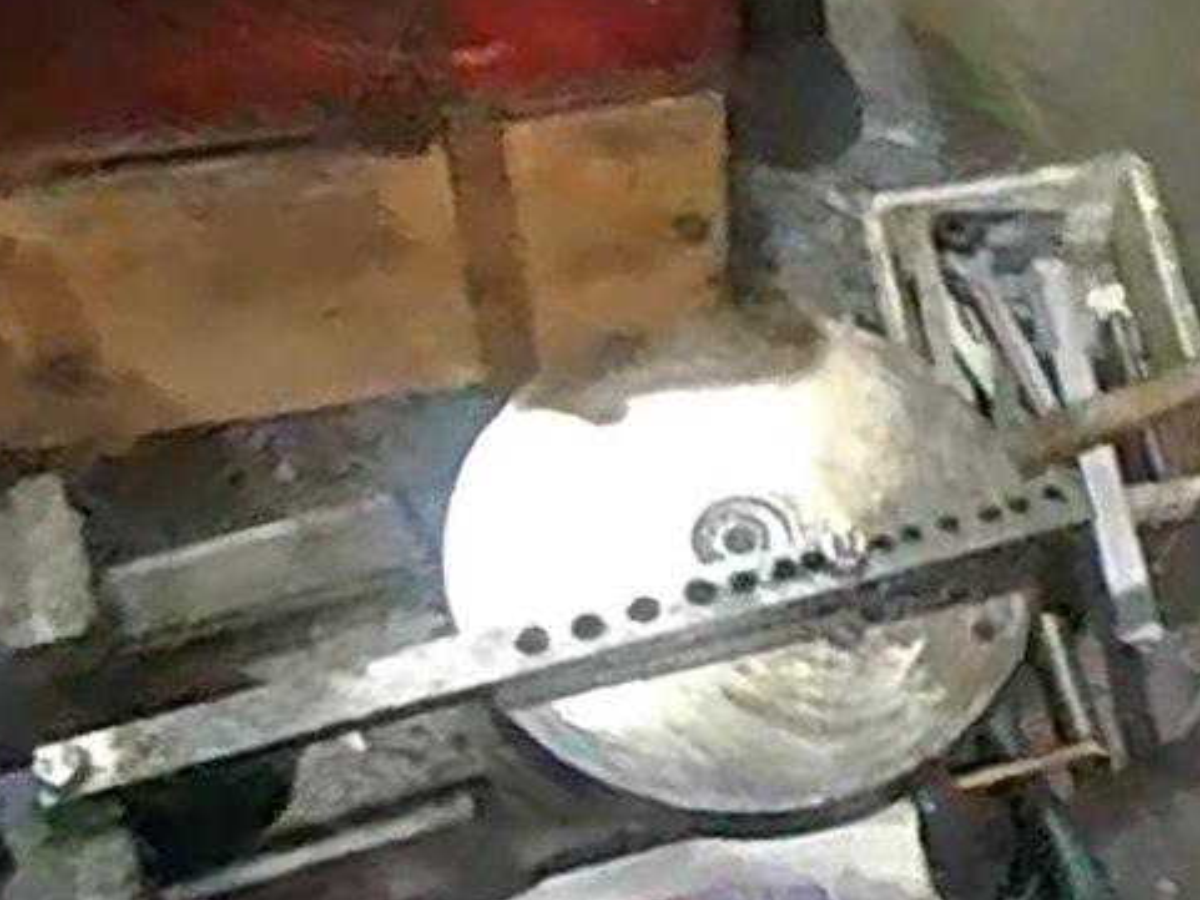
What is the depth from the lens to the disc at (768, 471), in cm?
65.0
